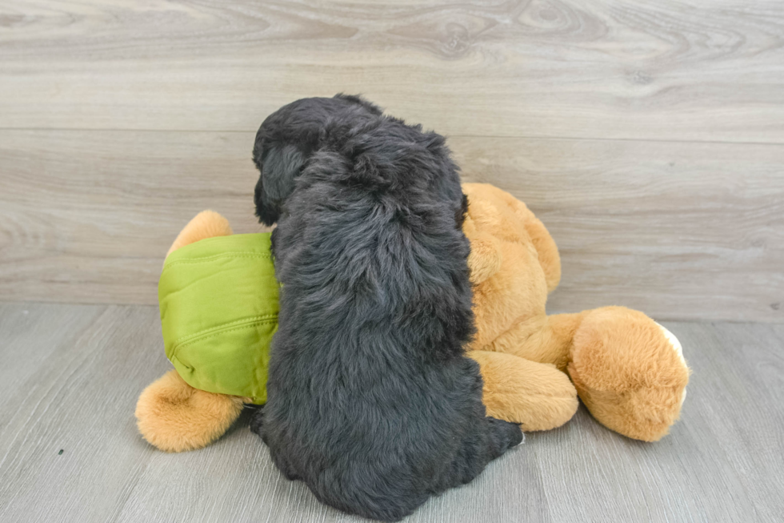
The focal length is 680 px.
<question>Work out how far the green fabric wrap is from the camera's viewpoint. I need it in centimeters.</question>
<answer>It's 49.7 cm away.</answer>
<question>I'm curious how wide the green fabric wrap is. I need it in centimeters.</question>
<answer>The green fabric wrap: about 11.6 cm.</answer>
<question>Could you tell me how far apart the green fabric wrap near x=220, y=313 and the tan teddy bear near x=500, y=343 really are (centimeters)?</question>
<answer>It comes to 22.2 cm.</answer>
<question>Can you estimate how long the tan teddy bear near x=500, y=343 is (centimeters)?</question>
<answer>39.5 cm, roughly.</answer>
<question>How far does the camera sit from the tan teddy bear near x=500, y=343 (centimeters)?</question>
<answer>Depth: 55.3 cm.</answer>
